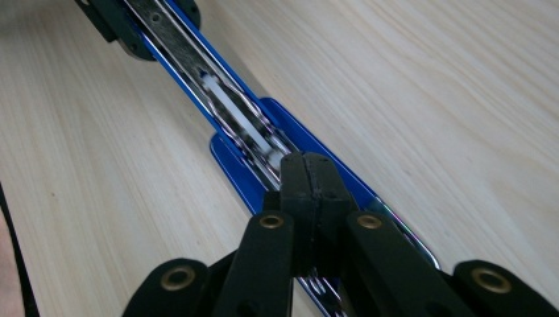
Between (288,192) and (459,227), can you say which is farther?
(459,227)

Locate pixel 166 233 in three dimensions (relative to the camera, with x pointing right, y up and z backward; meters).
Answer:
(-0.064, -0.043, -0.162)

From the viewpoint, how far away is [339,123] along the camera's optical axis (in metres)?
0.17

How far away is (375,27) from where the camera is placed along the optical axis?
0.18 m

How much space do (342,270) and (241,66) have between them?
0.15 m

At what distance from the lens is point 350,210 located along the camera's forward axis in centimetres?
7.6

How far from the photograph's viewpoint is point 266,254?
0.06 m

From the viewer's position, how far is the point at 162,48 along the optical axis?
0.474 ft

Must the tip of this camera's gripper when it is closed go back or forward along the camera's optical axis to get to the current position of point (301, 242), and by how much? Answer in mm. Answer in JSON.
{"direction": "back", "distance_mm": 35}

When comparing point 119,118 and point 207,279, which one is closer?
point 207,279

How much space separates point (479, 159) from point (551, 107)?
4.9 cm

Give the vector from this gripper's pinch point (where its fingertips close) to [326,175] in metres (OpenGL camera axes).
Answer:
(0.005, 0.001, 0.025)

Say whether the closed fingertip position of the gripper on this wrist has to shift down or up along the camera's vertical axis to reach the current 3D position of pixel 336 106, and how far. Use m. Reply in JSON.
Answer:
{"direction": "up", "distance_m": 0.037}

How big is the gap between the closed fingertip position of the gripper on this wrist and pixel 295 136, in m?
0.05

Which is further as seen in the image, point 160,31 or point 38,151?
point 38,151

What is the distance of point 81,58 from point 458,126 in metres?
0.26

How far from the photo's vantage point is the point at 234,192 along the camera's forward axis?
164mm

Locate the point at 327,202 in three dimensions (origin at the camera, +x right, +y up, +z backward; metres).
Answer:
(0.013, -0.012, -0.075)

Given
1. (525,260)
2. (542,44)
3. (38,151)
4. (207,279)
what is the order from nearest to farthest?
(207,279) → (525,260) → (542,44) → (38,151)

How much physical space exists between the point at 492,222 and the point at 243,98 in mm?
138

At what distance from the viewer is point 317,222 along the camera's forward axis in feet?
0.25

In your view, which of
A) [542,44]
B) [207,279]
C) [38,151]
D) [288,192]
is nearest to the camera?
[207,279]

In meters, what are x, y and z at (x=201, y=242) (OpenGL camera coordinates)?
(-0.043, -0.046, -0.158)

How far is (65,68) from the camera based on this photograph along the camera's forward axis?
209 mm

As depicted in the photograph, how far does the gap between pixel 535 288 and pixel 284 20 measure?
0.659 ft

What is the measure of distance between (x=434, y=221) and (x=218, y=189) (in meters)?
0.12

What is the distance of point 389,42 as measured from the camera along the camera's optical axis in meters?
0.18
